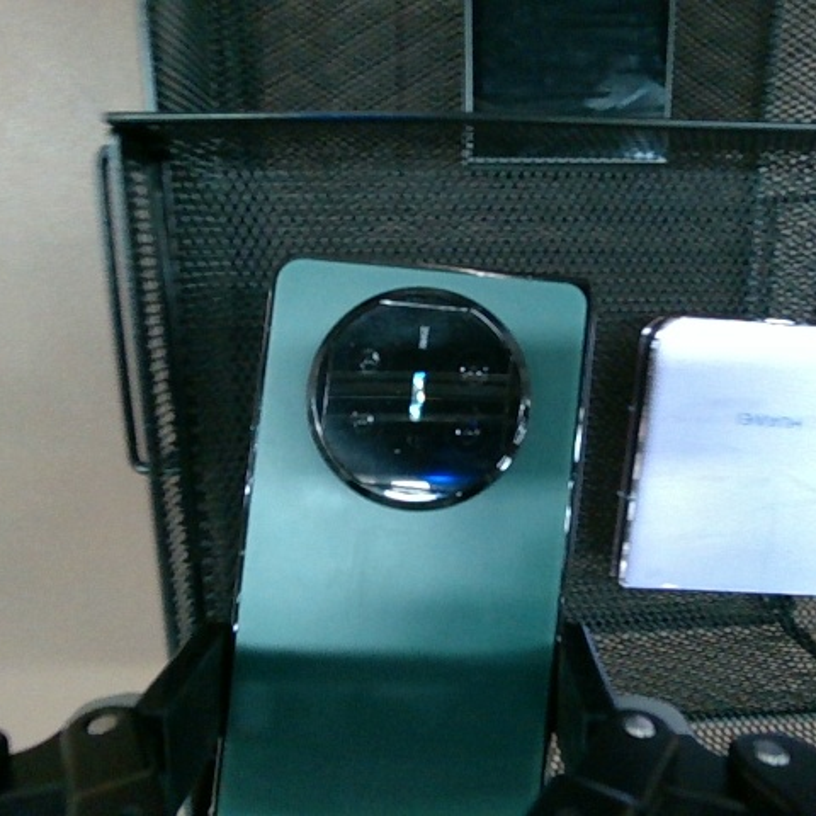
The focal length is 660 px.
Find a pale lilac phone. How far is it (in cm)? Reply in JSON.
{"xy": [759, 456], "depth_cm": 19.4}
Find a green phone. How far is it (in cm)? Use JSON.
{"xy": [402, 561], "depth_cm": 13.7}
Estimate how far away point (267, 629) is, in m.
0.14
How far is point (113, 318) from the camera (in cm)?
30.1
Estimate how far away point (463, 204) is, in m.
0.31
